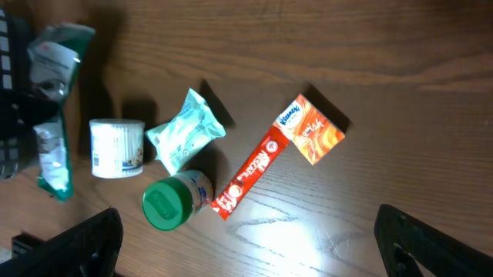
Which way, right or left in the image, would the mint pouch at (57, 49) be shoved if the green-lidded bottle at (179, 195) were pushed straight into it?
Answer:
Left.
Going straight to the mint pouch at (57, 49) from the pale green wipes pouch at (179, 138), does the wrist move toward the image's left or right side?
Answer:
Left.
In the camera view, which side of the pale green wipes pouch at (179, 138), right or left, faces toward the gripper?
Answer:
Right.
